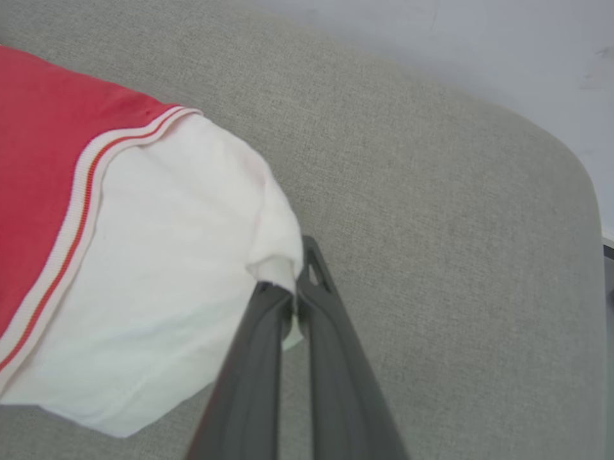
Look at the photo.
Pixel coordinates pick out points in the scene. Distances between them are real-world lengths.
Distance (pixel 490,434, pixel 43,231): 11.4 inches
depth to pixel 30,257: 5.9 inches
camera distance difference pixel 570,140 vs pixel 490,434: 10.3 inches
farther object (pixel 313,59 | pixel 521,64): pixel 521,64
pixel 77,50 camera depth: 8.1 inches
